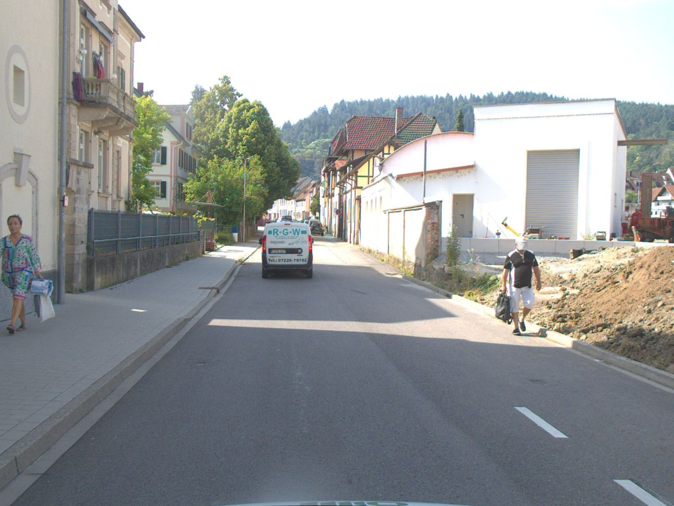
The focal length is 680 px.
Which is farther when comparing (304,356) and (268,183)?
(268,183)

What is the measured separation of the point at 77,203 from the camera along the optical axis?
587 inches

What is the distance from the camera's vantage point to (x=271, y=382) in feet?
24.9

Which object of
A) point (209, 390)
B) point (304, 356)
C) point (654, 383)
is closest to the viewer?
point (209, 390)

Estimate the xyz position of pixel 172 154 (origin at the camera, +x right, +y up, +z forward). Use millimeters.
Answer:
(-16120, 9196, 66178)

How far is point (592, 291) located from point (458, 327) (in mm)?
3707

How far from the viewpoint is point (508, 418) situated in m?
6.27

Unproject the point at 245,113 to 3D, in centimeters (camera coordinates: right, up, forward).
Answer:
(-932, 1352, 6875)

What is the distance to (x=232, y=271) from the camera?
24.9m

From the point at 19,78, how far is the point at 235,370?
6.67 metres

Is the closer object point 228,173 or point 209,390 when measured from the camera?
point 209,390

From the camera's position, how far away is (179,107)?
73.2 metres

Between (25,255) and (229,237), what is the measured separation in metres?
39.2

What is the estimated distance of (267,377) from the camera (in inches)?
308

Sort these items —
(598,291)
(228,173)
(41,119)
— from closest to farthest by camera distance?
(41,119) < (598,291) < (228,173)

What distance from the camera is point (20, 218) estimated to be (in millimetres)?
9630

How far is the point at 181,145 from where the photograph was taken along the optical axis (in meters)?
66.3

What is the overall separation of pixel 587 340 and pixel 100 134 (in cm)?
2008

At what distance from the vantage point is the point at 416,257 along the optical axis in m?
25.7

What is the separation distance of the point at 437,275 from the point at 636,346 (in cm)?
1177

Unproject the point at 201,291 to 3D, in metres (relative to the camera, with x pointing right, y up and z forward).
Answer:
(-3.61, -0.97, 18.00)

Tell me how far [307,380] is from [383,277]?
686 inches

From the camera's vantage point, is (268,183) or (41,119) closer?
(41,119)
